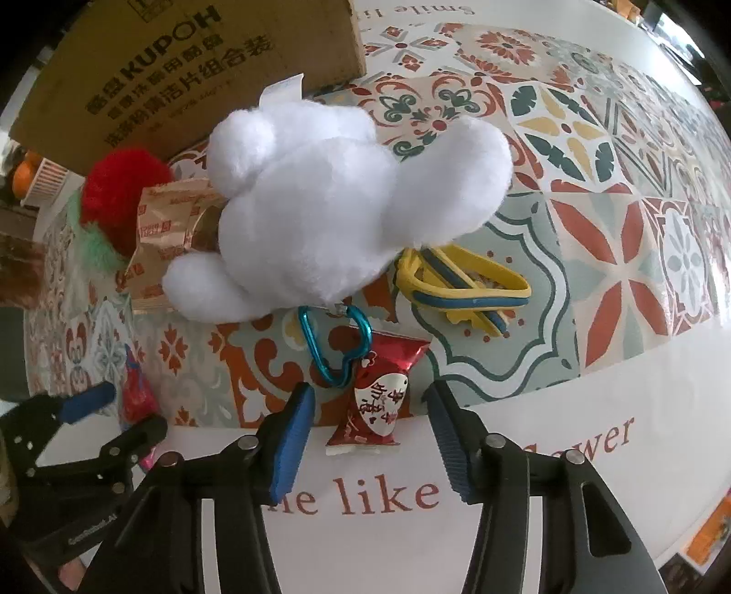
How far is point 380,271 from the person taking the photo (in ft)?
0.316

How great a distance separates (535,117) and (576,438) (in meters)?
0.194

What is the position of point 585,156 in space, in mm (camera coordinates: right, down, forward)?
(137, -101, 118)

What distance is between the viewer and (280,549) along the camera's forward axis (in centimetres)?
13.0

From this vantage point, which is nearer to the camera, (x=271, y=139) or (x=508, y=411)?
(x=271, y=139)

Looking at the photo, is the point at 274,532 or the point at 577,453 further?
the point at 274,532

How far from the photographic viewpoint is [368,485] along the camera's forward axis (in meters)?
0.126

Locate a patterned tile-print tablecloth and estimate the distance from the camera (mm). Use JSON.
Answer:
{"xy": [594, 220], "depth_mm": 116}

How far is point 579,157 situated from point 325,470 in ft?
0.774

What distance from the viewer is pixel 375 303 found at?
130 mm

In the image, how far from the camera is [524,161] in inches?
4.87

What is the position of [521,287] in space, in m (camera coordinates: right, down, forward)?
(0.067, -0.012, 0.112)

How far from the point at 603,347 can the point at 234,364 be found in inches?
7.94

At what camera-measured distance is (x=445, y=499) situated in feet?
0.394

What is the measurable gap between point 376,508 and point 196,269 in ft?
0.478

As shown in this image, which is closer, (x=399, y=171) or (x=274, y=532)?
(x=399, y=171)

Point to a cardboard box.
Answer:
[183, 69]

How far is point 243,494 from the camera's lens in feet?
0.181

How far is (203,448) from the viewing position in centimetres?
14.0
